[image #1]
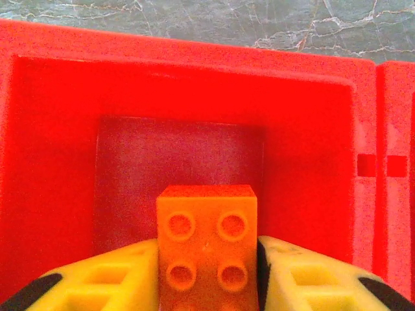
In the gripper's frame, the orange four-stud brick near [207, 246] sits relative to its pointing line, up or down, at one centimetre up.
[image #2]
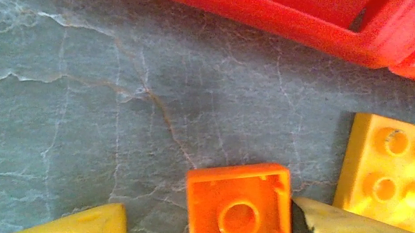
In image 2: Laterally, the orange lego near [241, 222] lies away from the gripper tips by one centimetre right.
